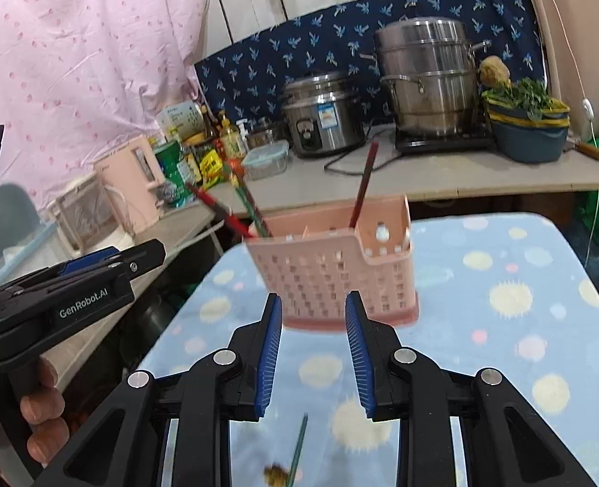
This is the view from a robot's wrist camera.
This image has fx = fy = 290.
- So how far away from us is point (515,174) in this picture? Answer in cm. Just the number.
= 49.2
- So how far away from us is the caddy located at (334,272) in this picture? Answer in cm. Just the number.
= 30.7
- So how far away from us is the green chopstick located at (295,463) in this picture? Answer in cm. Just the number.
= 22.3
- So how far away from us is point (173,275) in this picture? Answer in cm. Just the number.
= 74.2
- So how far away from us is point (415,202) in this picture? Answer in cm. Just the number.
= 56.3
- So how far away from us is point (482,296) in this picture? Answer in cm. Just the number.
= 31.7
